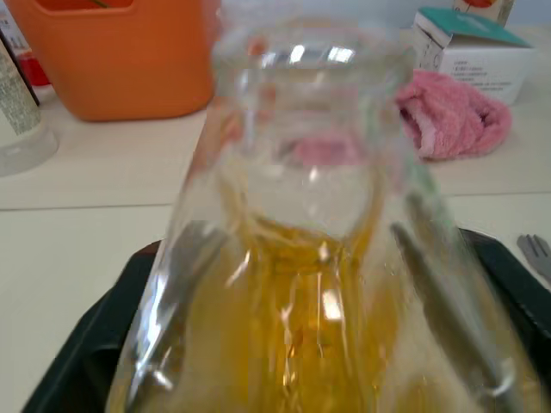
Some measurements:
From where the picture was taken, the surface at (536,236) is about 204 mm away.
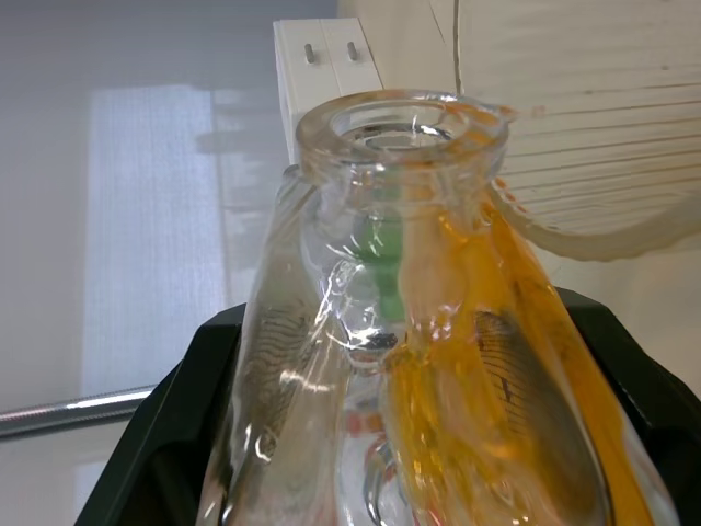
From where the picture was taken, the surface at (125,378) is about 655 mm away.
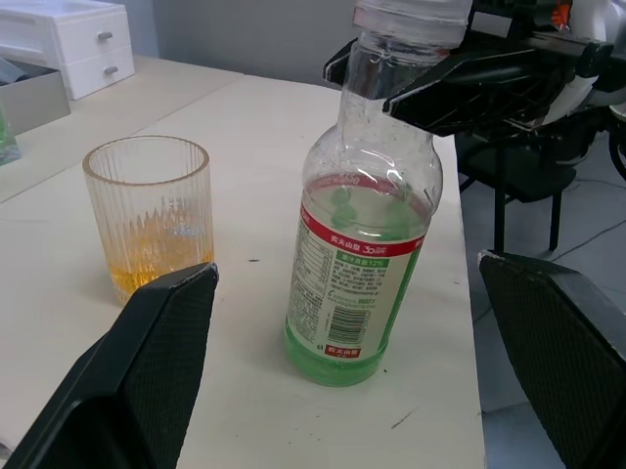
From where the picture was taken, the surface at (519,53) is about 138 mm away.
